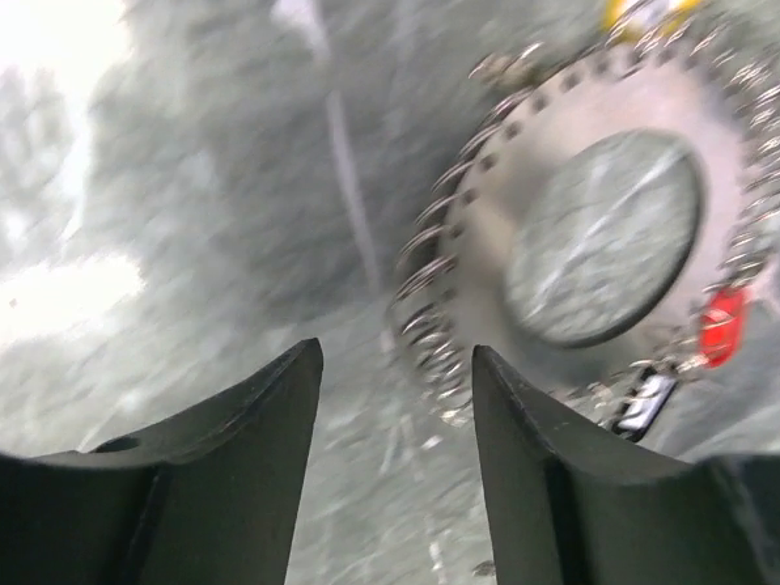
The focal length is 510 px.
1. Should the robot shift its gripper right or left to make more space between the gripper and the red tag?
Left
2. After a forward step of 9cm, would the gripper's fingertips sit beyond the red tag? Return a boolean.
True
